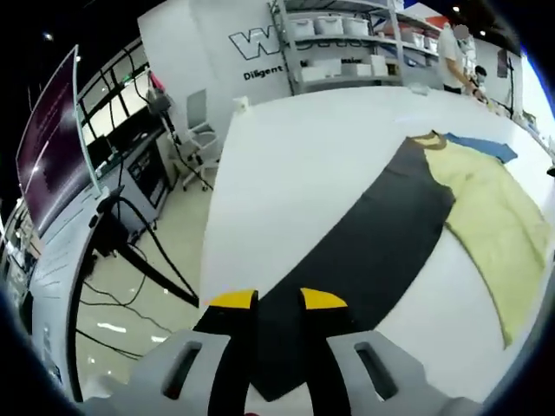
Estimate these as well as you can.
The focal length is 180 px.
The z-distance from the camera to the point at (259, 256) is 20.9 cm.
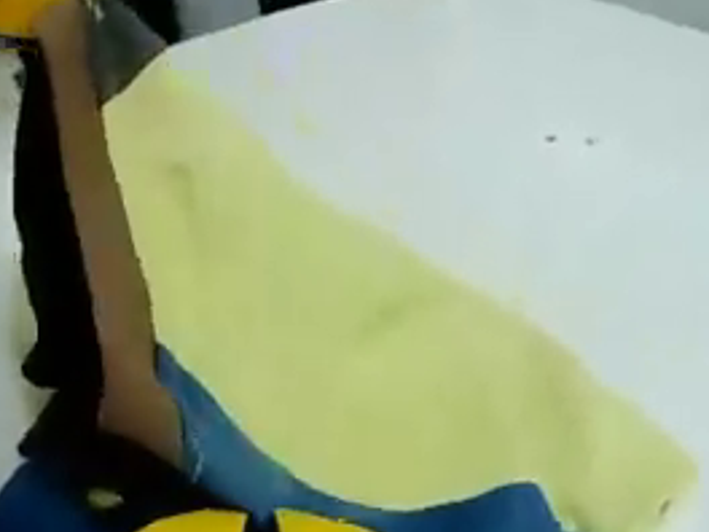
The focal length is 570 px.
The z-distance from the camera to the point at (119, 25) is 16.1 cm.
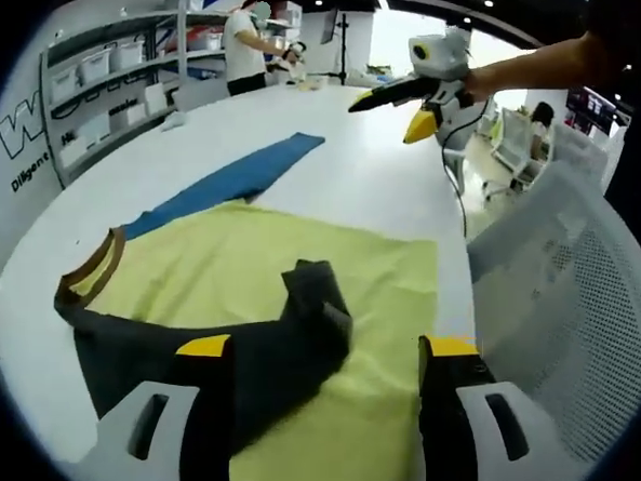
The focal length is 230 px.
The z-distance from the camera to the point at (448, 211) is 29.5 cm.
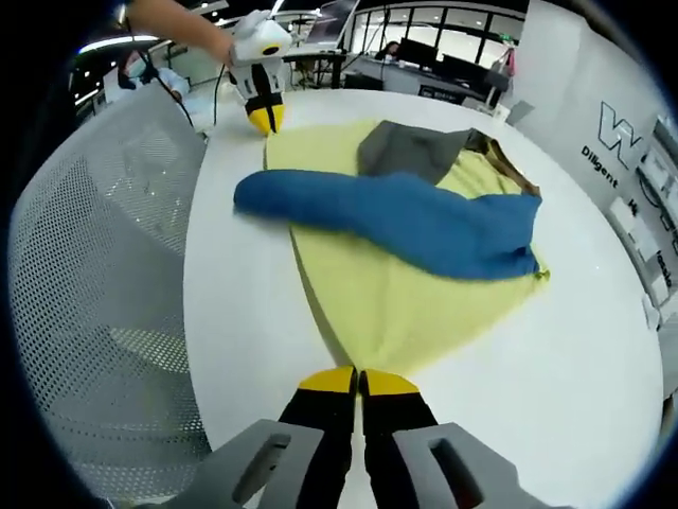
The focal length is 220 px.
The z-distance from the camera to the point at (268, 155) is 24.4 cm.
